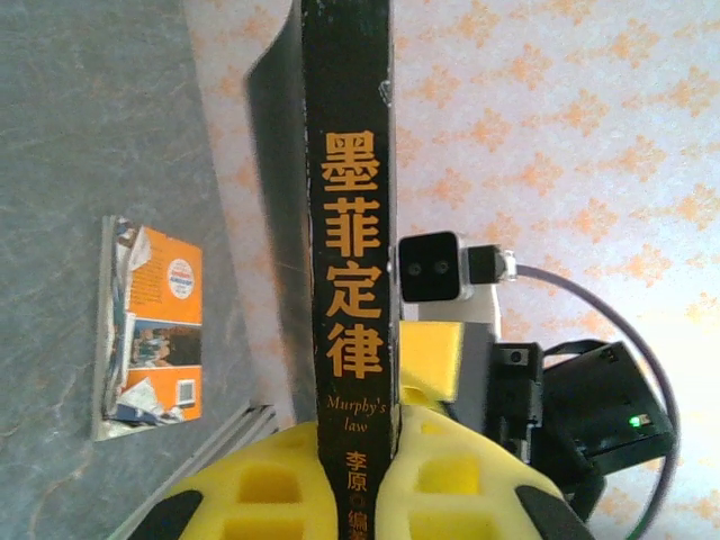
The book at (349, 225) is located 49 mm from the end effector's fingertips.
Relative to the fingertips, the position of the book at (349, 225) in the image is higher.
